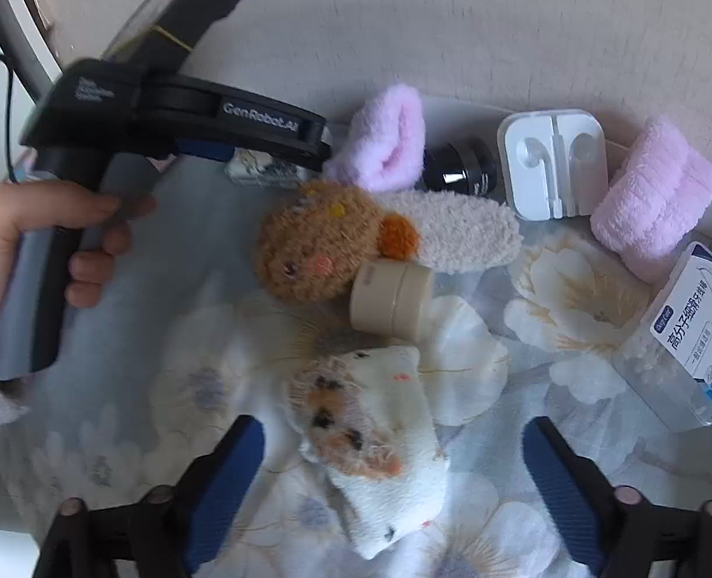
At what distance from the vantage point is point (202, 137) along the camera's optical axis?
0.137 metres

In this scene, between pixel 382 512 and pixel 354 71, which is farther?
pixel 354 71

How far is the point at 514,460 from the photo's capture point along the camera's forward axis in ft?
0.400

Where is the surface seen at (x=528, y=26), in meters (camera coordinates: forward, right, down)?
(0.121, 0.077, -0.129)

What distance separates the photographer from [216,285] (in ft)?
0.657

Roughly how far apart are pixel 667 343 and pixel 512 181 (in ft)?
0.365

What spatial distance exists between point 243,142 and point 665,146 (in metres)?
0.198

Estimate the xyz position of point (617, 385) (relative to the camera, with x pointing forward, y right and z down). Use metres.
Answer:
(0.126, 0.119, 0.042)

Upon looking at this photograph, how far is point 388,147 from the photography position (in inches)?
6.66

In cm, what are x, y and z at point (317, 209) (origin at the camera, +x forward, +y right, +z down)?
(15.4, -1.7, -3.5)

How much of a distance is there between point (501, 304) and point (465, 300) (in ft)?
0.058

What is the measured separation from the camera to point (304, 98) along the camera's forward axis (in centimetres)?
23.0

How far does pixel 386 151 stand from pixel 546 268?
101 millimetres

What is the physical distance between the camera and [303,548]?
0.119m

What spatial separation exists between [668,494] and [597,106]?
0.196 metres

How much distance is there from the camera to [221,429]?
0.156m

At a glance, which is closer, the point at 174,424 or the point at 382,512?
the point at 382,512

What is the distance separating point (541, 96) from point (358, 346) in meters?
0.163

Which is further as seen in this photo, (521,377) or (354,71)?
(354,71)

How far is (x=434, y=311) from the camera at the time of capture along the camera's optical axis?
6.47 inches

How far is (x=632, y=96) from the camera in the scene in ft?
0.390
